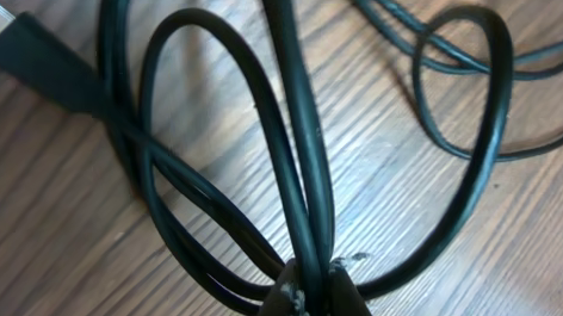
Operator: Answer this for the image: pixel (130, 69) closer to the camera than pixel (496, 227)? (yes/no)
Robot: yes
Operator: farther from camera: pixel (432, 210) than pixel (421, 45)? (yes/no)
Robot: yes
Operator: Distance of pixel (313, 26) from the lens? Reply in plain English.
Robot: Looks like 14.7cm.
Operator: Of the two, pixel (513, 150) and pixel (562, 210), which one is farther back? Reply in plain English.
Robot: That's pixel (562, 210).
